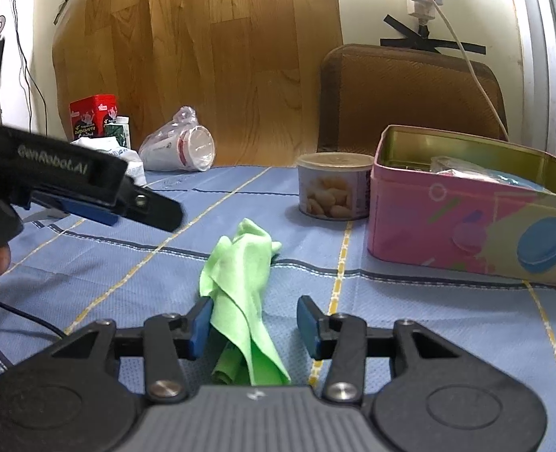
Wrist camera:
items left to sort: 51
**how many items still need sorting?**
51 items

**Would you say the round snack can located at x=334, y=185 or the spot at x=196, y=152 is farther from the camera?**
spot at x=196, y=152

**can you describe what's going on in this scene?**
a crumpled light green cloth stands on a blue-covered table, with black gripper-like parts in the foreground. behind it are a round can, a cup wrapped in clear plastic, a small red box and a big pinkish box with an open top. a wooden panel and a brown backrest are in the background.

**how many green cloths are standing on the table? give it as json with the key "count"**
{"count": 1}

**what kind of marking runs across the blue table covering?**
thin yellow lines

